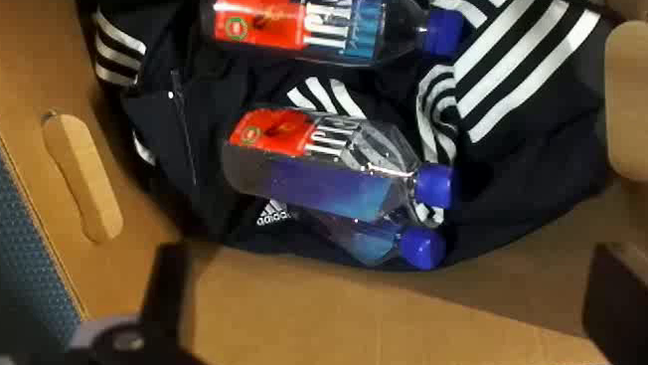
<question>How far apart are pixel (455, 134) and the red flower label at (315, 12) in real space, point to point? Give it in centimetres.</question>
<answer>15.9 cm</answer>
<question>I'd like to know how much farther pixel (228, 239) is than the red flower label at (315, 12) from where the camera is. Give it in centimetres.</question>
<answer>18.4 cm</answer>
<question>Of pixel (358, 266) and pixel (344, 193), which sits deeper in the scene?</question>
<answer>pixel (358, 266)</answer>
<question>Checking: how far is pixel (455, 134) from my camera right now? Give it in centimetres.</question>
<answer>58.0 cm</answer>
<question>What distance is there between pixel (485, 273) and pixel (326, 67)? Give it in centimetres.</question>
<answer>20.6 cm</answer>
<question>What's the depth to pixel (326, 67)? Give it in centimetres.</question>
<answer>57.4 cm</answer>
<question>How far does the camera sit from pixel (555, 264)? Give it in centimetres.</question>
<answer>58.3 cm</answer>
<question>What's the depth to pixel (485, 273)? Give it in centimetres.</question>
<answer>59.0 cm</answer>
